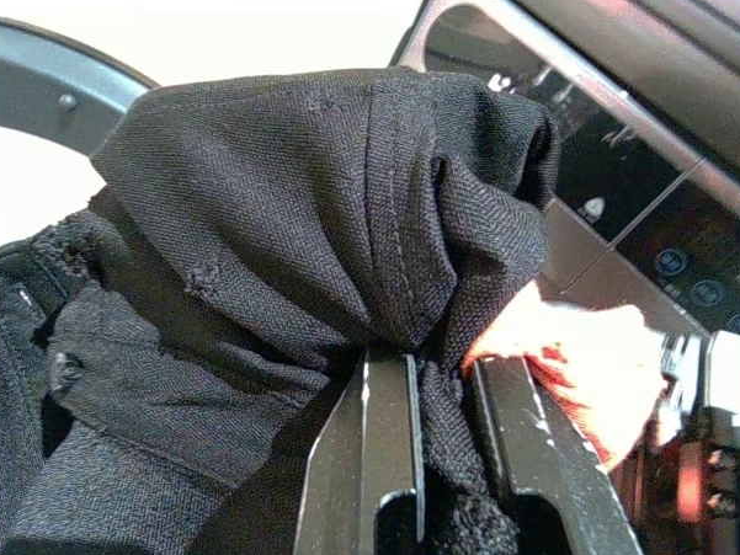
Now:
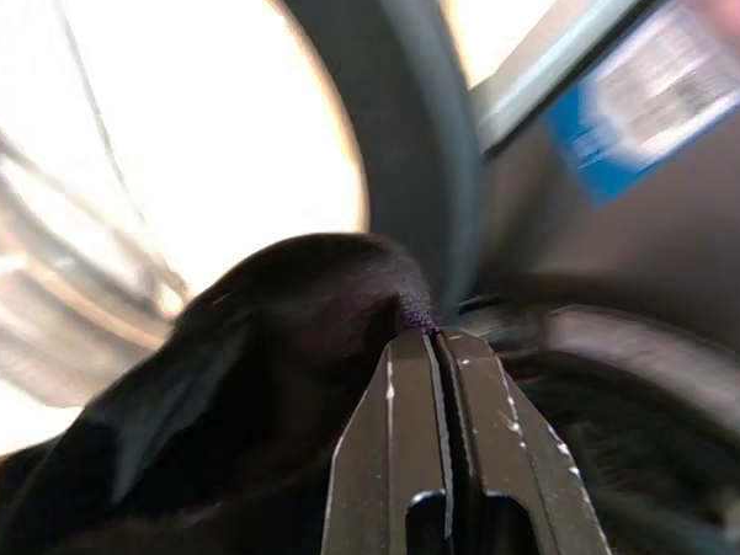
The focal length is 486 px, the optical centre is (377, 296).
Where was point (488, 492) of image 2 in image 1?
on the gripper
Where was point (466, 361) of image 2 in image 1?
on the gripper
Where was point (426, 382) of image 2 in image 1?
on the gripper
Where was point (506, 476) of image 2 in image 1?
on the gripper
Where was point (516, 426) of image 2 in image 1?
on the gripper
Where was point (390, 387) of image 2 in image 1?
on the gripper
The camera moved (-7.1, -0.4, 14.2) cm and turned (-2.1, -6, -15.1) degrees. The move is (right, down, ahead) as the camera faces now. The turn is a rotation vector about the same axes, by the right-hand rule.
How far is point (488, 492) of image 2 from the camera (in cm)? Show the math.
Match in image 1: it moves with the camera, so can't triangulate
Depth ≈ 5.0 cm
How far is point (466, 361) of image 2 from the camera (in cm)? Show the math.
Match in image 1: it moves with the camera, so can't triangulate
Depth ≈ 7.0 cm
